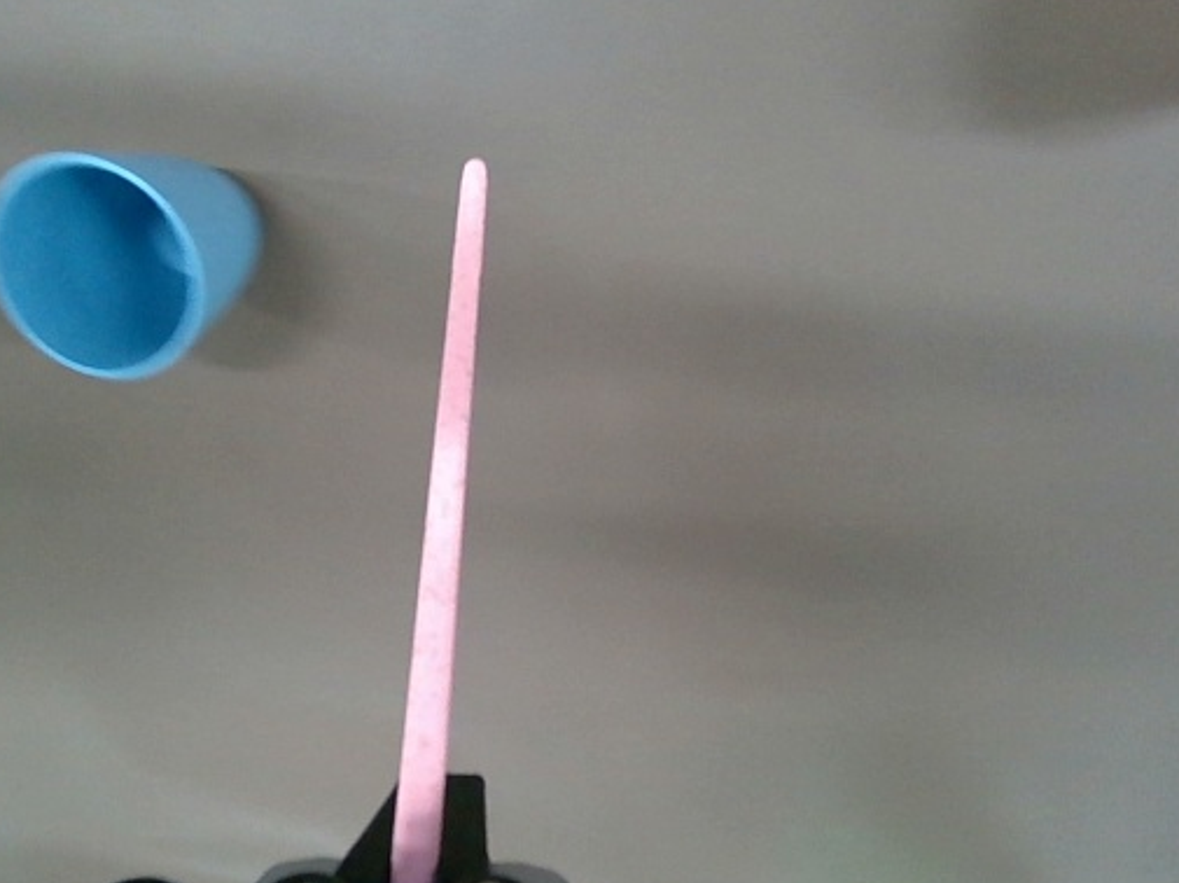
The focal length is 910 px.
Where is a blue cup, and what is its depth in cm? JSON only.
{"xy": [115, 253], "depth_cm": 38.3}
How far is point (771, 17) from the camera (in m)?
0.358
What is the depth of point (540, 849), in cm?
56.6
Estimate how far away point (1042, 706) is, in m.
0.488
